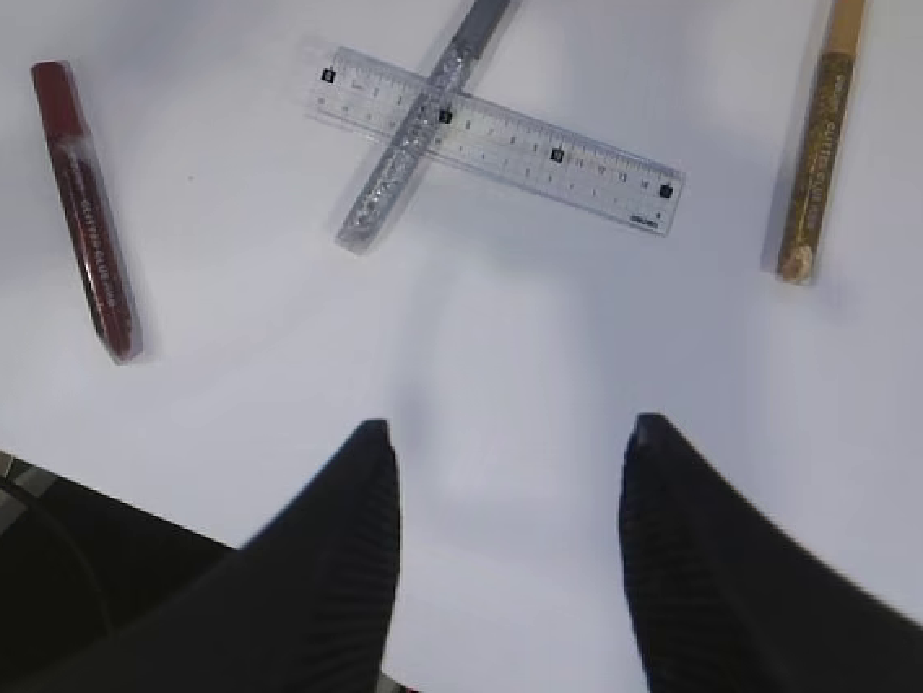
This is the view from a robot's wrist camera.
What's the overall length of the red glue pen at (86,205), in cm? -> 13.0 cm.
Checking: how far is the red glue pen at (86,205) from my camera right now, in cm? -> 33.5 cm.
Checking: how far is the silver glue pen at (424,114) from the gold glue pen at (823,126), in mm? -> 169 mm.
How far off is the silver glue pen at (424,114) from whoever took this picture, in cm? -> 34.3 cm.
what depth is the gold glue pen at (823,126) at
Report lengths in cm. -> 33.8 cm.
